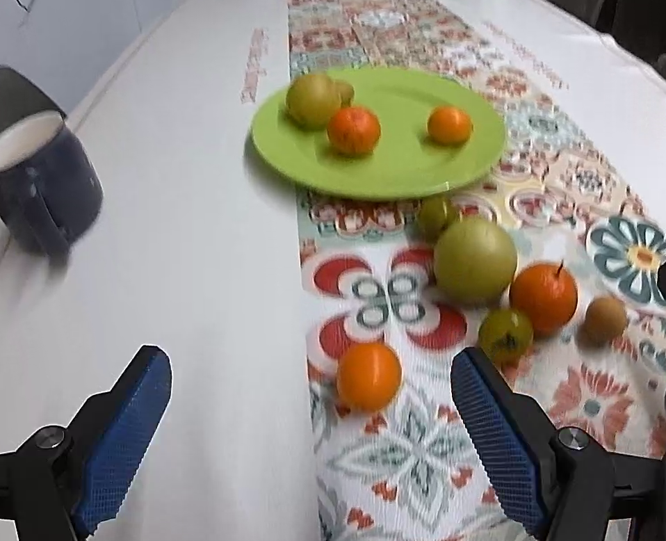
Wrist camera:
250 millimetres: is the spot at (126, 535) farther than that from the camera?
no
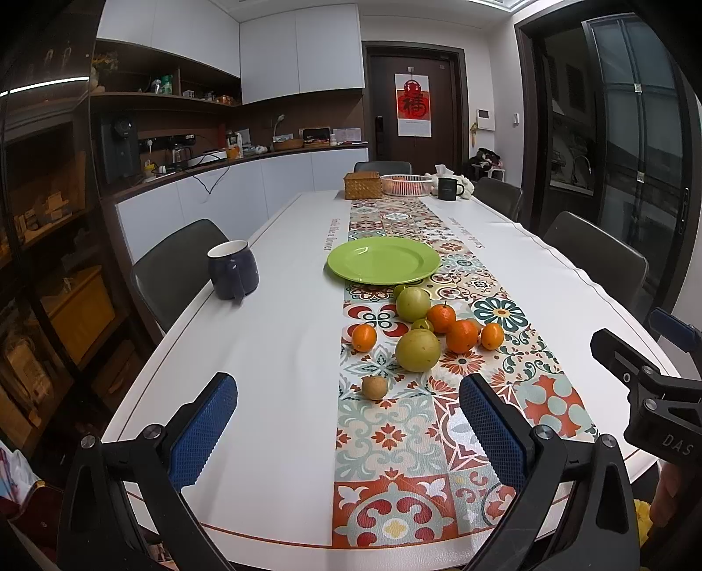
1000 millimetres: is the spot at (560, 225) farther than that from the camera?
no
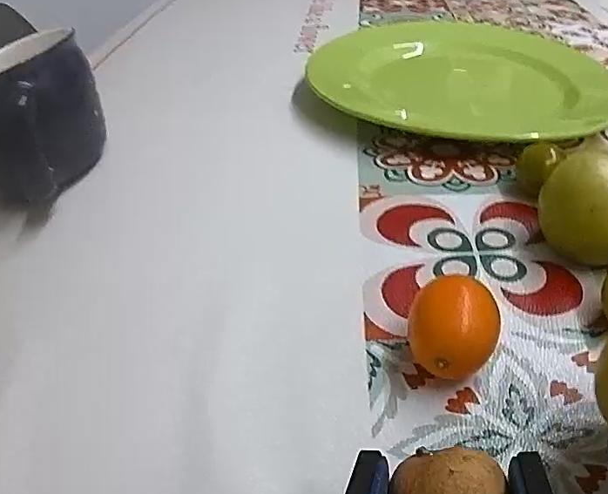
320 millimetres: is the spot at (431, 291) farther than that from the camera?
no
